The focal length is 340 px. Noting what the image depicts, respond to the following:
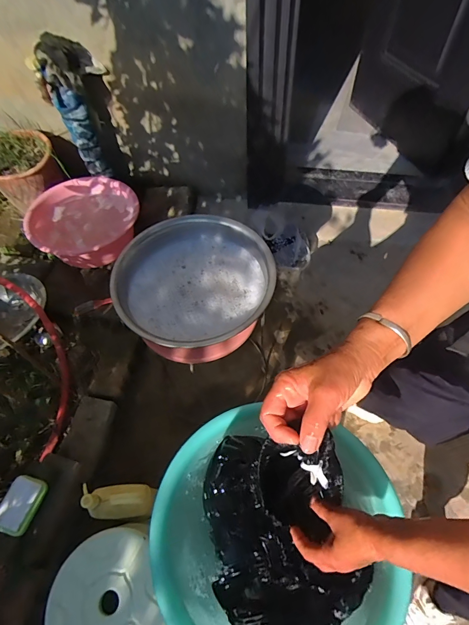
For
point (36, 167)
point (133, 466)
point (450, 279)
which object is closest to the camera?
point (450, 279)

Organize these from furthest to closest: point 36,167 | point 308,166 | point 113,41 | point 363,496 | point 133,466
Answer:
point 308,166 > point 36,167 > point 113,41 > point 133,466 > point 363,496

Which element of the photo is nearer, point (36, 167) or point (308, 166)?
point (36, 167)

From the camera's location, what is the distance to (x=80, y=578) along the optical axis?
27.89 inches

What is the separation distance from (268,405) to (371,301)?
1093 millimetres

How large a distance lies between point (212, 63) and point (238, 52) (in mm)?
102

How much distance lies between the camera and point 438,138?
1449 mm

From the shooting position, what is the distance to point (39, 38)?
1.166 metres

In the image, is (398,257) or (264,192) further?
(264,192)

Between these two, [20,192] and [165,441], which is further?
[20,192]

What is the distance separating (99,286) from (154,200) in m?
0.446

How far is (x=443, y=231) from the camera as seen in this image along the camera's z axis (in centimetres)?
34.7

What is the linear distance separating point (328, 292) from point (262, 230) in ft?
1.148

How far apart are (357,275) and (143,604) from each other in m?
1.214

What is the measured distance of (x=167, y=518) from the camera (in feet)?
1.640

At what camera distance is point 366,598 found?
452mm

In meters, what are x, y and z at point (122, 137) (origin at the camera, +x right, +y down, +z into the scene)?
(-0.478, -0.746, 1.471)

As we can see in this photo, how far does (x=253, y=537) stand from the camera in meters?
0.458

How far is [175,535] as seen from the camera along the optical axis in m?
0.495

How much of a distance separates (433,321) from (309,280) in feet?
3.460

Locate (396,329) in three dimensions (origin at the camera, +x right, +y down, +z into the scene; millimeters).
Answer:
(157, 17, 335)

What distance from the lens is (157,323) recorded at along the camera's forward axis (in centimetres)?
74.0

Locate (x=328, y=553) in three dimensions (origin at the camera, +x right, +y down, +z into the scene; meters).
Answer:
(0.112, 0.287, 0.411)
